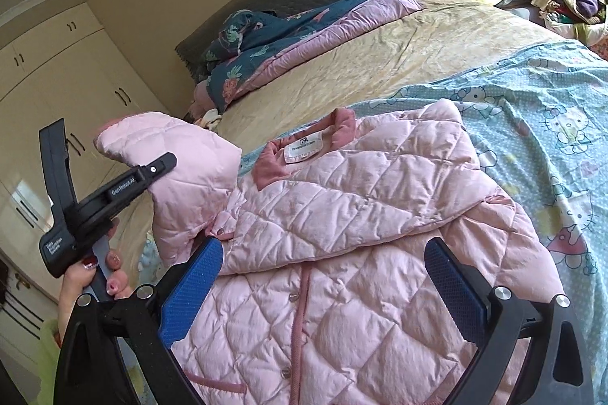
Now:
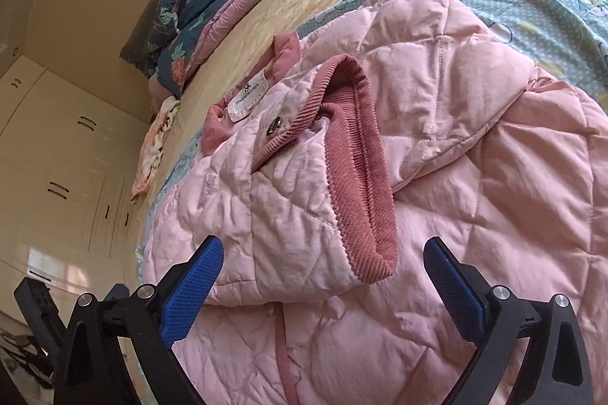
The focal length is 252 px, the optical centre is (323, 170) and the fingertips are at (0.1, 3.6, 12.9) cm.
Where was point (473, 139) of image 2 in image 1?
[443, 222]
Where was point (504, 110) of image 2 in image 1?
[465, 210]
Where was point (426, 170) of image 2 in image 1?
[414, 232]
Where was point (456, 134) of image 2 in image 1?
[435, 217]
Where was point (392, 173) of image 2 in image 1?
[396, 229]
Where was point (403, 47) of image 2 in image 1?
[423, 161]
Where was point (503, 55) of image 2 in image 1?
[476, 179]
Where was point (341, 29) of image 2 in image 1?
[389, 132]
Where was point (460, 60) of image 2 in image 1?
[450, 179]
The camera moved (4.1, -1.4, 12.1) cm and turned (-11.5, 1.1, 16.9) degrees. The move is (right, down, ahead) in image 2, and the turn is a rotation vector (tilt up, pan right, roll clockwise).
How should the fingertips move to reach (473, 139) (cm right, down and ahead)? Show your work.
In image 1: (443, 222)
Lens distortion: too large to triangulate
Depth by eye: about 12.0 cm
Right of the camera: about 8.3 cm
Down from the camera: about -1.7 cm
Offset = (right, down, depth) - fingertips = (8.3, -1.7, 12.0) - (0.1, 3.6, 12.9) = (8.2, -5.3, -0.9) cm
Between the fingers? no
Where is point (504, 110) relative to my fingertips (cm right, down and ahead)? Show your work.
In image 1: (465, 210)
Lens distortion: too large to triangulate
Depth by eye: about 11.1 cm
Right of the camera: about 10.1 cm
Down from the camera: about -3.4 cm
Offset = (right, down, depth) - fingertips = (10.1, -3.4, 11.1) - (0.1, 3.6, 12.9) = (10.0, -7.0, -1.8) cm
Between the fingers? no
